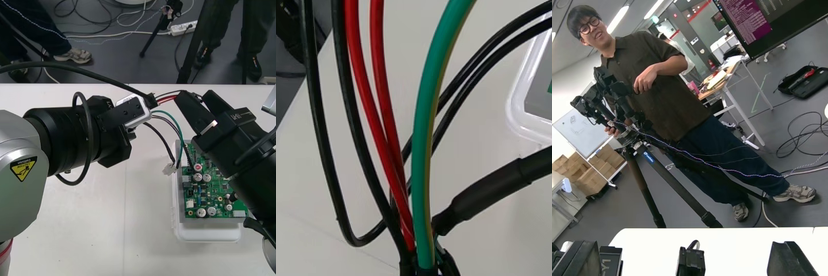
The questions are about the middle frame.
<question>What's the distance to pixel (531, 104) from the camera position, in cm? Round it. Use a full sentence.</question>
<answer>Pixel (531, 104) lies at roughly 22 cm from the camera.</answer>
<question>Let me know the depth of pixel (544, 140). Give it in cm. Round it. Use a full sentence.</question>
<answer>The z-distance from the camera to pixel (544, 140) is 26 cm.</answer>
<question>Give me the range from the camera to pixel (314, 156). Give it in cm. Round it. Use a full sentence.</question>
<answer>The z-distance from the camera to pixel (314, 156) is 43 cm.</answer>
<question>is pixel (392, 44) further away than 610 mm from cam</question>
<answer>no</answer>
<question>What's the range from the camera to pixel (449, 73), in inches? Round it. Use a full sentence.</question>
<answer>Looking through the camera, pixel (449, 73) is about 16 in away.</answer>
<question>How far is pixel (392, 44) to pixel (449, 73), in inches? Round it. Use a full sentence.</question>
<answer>The straight-line distance between pixel (392, 44) and pixel (449, 73) is 3 in.</answer>
